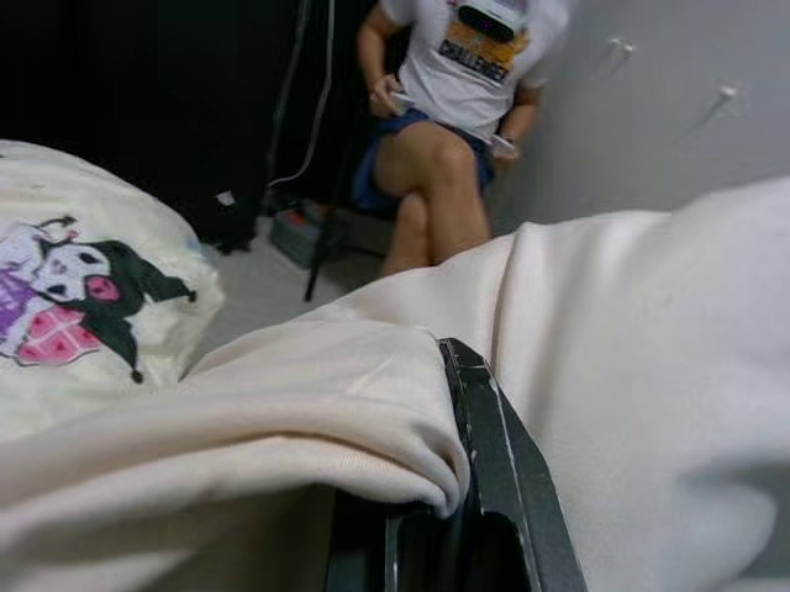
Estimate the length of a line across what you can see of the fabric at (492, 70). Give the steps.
True size ≈ 39.6 cm
Endpoints: (400, 70), (551, 70)
Size in the image = 551 − 400 = 151 px
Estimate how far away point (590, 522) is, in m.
0.078
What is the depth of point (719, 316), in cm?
10.3
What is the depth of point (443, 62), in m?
1.204
